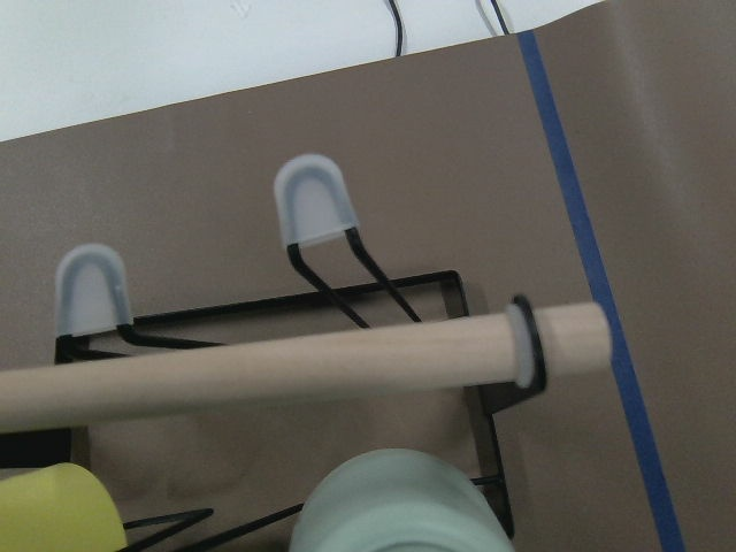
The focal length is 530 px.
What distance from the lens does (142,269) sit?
1.074 ft

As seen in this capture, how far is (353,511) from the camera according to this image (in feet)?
0.51

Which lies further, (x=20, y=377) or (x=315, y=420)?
(x=315, y=420)

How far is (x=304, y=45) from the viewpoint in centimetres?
47.7

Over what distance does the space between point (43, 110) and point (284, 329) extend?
1.206 ft

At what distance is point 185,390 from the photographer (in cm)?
11.3

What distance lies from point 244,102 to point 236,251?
0.10 m

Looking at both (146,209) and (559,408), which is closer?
(559,408)

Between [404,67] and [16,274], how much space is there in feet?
0.92

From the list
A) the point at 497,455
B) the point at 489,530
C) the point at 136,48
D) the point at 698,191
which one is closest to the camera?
the point at 489,530

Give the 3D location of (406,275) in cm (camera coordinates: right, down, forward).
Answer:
(2.2, -0.2, 30.4)

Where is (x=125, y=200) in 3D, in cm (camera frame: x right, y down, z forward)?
(-15.5, -5.0, 34.2)

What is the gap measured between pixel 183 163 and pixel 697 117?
31.0 cm

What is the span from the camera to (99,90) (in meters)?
0.49

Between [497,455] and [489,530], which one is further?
[497,455]

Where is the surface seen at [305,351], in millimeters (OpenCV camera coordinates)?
(-13, 15, 113)

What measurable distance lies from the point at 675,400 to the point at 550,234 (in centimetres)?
10.6

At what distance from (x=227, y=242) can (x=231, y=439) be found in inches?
4.55

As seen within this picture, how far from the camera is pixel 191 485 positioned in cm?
28.8

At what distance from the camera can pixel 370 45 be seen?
18.45 inches

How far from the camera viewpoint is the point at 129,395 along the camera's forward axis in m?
0.12

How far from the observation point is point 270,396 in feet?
0.37

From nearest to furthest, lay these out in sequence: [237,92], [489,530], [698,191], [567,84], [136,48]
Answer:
[489,530], [698,191], [567,84], [237,92], [136,48]
